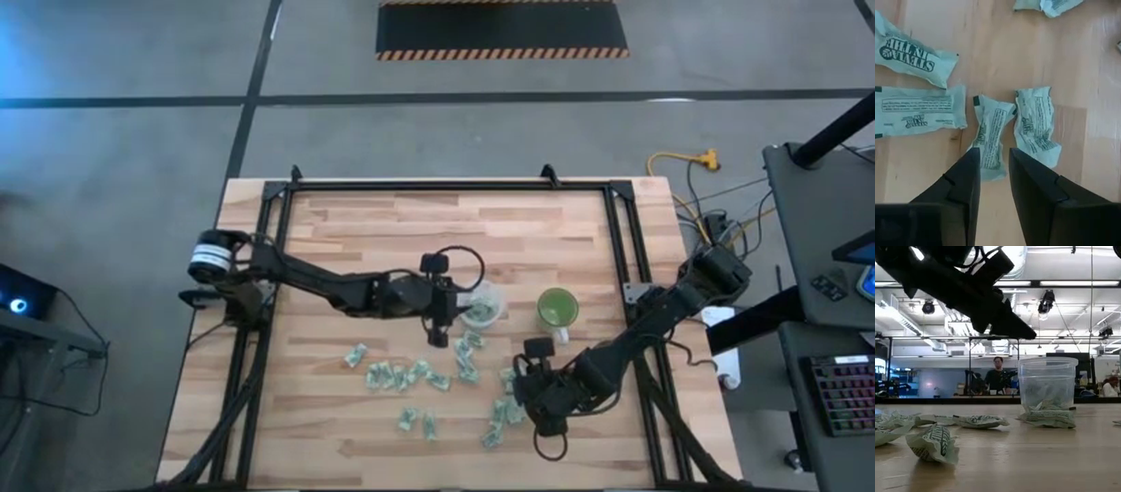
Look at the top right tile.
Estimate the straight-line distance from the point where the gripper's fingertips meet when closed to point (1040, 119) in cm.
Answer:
5.4

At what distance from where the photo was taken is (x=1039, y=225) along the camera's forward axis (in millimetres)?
72

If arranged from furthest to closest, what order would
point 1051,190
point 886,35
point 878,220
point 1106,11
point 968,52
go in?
point 1106,11, point 968,52, point 886,35, point 1051,190, point 878,220

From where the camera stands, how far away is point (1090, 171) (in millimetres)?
166

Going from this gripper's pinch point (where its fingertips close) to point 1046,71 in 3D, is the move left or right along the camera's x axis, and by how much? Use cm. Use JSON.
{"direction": "right", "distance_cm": 3.3}

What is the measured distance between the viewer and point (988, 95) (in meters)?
0.149

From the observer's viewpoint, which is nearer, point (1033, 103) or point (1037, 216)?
point (1037, 216)

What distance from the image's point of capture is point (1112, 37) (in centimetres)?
17.2

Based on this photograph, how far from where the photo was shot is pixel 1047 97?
0.156 meters

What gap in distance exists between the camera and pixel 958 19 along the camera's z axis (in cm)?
14.5

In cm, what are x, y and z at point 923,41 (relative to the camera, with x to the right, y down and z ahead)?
(-4.8, -5.3, 13.9)

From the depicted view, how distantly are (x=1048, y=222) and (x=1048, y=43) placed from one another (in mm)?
128

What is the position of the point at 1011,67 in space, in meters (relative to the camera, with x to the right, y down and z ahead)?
(0.009, -0.037, 0.153)

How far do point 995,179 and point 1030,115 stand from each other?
0.156 ft

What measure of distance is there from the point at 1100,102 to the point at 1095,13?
0.066 metres

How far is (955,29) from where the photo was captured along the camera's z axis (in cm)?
14.4

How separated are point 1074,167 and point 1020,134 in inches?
1.88

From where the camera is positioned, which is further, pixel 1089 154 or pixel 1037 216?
pixel 1089 154

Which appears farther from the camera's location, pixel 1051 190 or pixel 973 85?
pixel 973 85

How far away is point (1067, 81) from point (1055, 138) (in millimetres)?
41

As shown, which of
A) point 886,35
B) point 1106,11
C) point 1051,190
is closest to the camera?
point 1051,190

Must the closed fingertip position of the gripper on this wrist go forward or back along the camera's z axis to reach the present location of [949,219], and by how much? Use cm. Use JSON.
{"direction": "back", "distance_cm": 6.9}

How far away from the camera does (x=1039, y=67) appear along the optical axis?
0.518ft

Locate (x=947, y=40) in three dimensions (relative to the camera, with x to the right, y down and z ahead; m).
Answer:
(-0.033, -0.054, 0.143)

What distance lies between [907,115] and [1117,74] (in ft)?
0.500

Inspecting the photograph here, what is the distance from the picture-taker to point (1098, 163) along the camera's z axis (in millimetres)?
167

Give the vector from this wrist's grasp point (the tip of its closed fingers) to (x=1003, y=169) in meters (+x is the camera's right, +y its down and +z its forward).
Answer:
(0.002, 0.012, 0.035)
